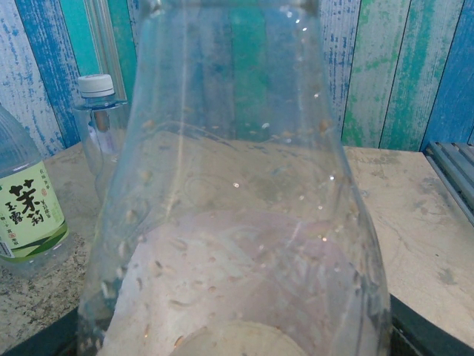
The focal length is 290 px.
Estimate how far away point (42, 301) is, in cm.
27.3
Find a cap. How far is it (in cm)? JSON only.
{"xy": [96, 85], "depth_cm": 28.5}
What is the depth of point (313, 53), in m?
0.551
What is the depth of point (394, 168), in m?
0.497
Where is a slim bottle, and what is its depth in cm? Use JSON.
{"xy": [102, 115], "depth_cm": 29.7}
